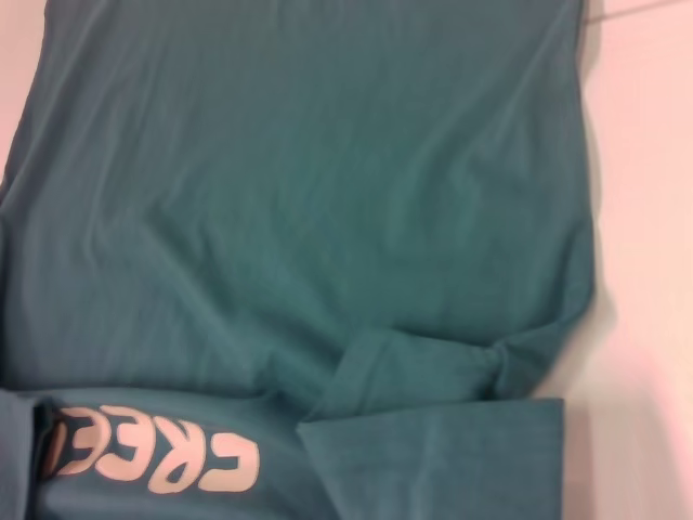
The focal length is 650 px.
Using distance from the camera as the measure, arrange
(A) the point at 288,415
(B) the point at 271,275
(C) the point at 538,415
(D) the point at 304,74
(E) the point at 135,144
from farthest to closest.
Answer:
(E) the point at 135,144
(D) the point at 304,74
(B) the point at 271,275
(A) the point at 288,415
(C) the point at 538,415

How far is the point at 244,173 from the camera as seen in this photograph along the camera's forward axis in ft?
1.449

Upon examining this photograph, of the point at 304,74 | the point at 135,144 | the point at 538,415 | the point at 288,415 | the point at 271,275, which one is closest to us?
the point at 538,415

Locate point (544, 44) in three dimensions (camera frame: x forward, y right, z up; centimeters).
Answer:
(36.1, 10.4, 11.9)

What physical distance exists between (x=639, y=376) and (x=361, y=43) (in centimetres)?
27.8

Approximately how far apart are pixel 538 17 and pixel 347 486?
271 mm

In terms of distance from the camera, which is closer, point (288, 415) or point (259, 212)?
point (288, 415)

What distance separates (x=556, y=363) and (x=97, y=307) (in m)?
0.319

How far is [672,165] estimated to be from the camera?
0.297 metres

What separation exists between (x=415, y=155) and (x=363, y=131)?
45mm

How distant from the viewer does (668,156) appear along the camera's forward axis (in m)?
0.300

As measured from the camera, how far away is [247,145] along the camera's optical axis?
1.485 feet

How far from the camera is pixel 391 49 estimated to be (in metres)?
0.420

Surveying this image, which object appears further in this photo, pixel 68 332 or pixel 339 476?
pixel 68 332

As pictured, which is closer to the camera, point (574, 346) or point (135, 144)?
point (574, 346)

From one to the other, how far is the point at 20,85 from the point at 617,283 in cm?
63.5

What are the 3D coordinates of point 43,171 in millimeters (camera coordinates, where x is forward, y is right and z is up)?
(574, -268, 79)

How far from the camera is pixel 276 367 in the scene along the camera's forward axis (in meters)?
0.357

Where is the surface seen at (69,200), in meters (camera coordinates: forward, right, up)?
(0.538, -0.230, 0.050)

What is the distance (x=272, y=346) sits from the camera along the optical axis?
365 millimetres

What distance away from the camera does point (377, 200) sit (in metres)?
0.372

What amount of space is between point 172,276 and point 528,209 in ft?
0.777

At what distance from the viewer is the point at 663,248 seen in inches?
11.20
